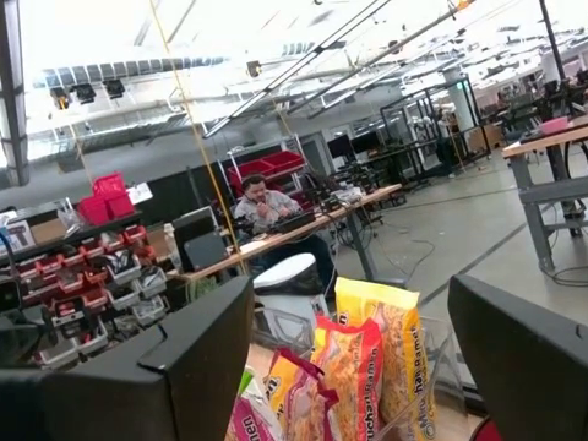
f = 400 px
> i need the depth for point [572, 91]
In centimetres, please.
~242.8 cm.
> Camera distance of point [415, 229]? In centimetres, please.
~450.5 cm.
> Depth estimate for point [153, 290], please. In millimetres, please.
~2318 mm.
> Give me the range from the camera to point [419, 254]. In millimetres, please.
~3692 mm.
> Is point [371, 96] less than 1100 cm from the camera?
Yep.
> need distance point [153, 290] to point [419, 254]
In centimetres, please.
~242.5 cm.
